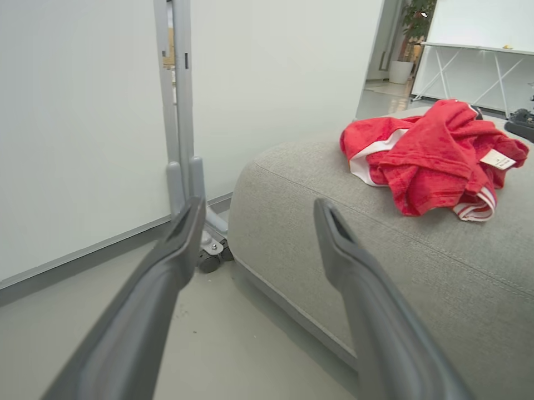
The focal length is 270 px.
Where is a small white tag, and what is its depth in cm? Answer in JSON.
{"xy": [494, 159], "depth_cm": 34.1}
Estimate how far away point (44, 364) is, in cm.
47.6
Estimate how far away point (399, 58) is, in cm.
416.2
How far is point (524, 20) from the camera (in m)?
2.540
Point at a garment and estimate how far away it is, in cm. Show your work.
Position in the image: (415, 154)
Endpoints: (377, 118), (496, 202)
Size in the image = √((496 − 377)² + (202 − 118)²) = 146 px
Physical size ≈ 20.1 cm
Depth = focal length × physical size / size in the image = 270 × 20.1 / 146 = 37.2 cm
